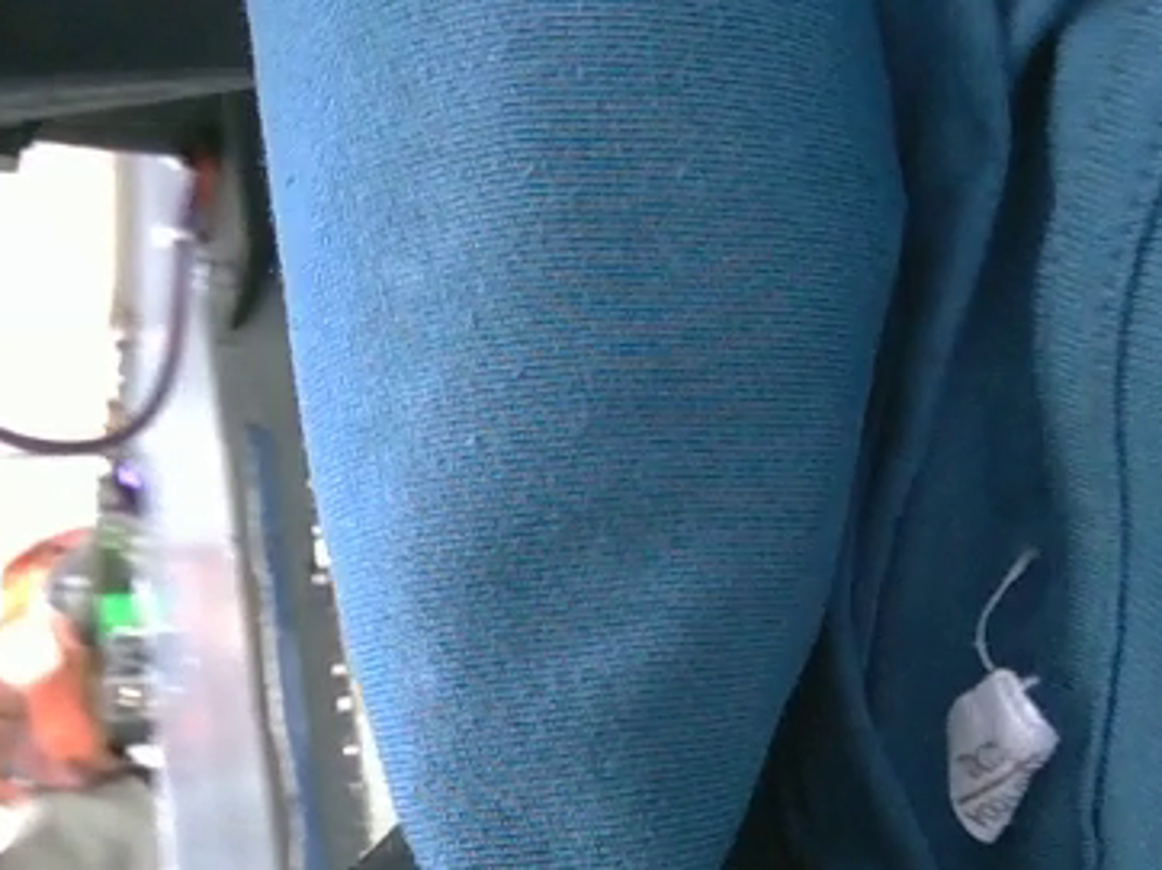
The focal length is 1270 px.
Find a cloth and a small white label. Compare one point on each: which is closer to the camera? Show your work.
Cloth: at (794, 245), depth ≈ 10.0 cm
Small white label: at (999, 743), depth ≈ 12.3 cm
Depths: 10.0 < 12.3
Closer: cloth
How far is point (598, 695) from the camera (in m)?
0.10
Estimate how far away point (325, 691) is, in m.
0.40
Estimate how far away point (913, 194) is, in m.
0.12
